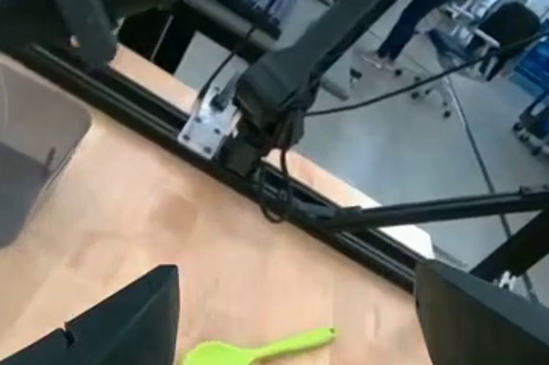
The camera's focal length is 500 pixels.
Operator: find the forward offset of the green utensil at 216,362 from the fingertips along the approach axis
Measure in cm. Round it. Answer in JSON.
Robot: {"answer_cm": 25}
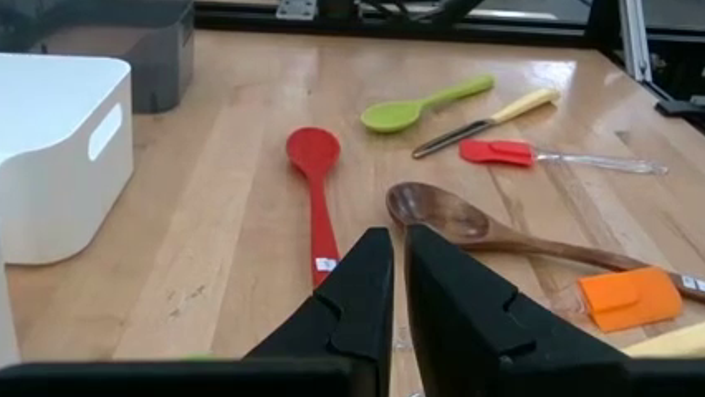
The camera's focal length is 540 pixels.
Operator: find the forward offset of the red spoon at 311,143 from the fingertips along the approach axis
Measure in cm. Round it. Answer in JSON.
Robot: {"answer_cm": 31}
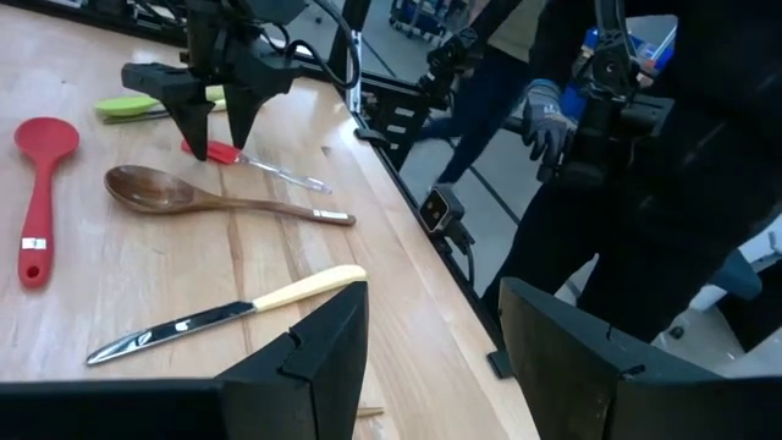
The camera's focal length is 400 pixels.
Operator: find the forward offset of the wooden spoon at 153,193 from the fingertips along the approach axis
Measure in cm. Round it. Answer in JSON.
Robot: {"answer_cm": 24}
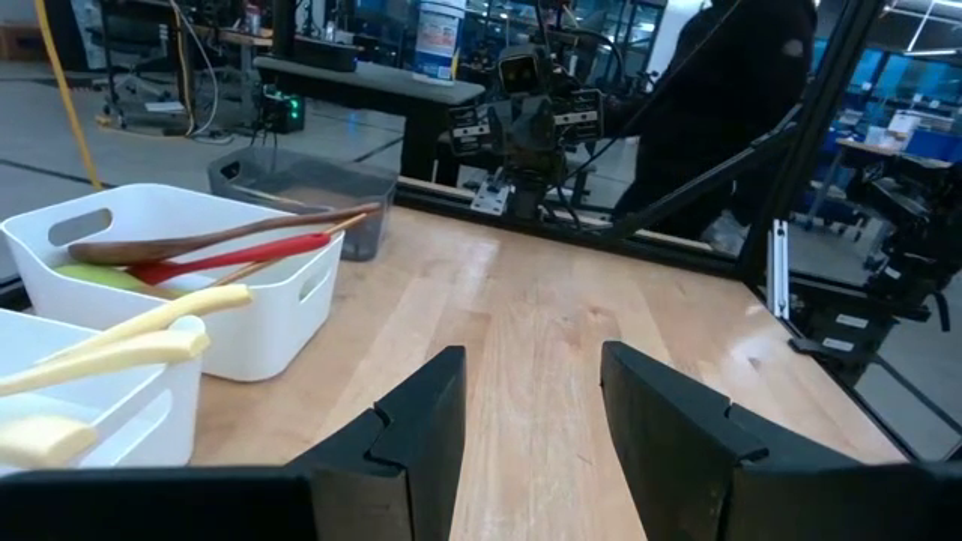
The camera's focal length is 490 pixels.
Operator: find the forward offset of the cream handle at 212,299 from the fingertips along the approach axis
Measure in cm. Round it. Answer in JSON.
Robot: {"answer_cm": 15}
